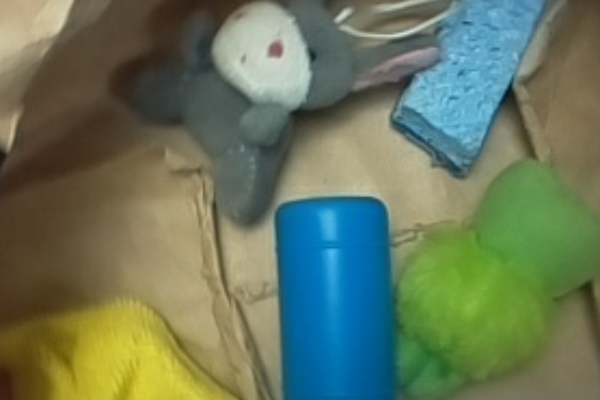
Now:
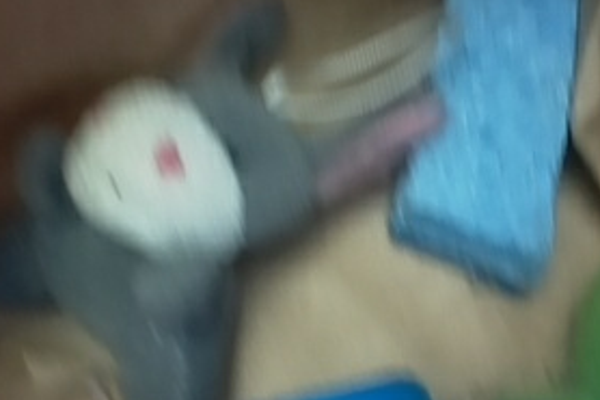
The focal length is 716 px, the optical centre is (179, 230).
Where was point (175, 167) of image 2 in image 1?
[278, 53]
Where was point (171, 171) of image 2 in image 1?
[275, 55]
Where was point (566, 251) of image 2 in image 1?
[494, 155]
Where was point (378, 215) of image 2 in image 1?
[386, 106]
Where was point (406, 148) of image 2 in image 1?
[412, 70]
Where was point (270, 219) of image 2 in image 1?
[322, 92]
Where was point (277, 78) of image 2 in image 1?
[345, 7]
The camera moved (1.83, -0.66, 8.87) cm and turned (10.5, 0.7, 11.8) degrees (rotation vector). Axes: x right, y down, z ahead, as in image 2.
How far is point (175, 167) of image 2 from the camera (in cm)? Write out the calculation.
Same point in image 1: (278, 53)
Lens distortion: small
With the camera's turn undone = (278, 53) rotated by (-10.5, -0.7, -11.8) degrees = (242, 172)
Disparity in x = 242 - 175 = 67 px
Pixels from centre = 242 - 179 = 63 px
Depth = (focal length · move right - pixels from centre · move ahead) / disparity = (716 · 1.83 - 63 · 8.87) / 67 = (1310.28 - 558.81) / 67 = 751.47 / 67 = 11.2 cm
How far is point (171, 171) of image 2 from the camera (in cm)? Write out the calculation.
Same point in image 1: (275, 55)
Lens distortion: small
With the camera's turn undone = (275, 55) rotated by (-10.5, -0.7, -11.8) degrees = (240, 174)
Disparity in x = 240 - 171 = 69 px
Pixels from centre = 240 - 179 = 61 px
Depth = (focal length · move right - pixels from centre · move ahead) / disparity = (716 · 1.83 - 61 · 8.87) / 69 = (1310.28 - 541.07) / 69 = 769.21 / 69 = 11.1 cm
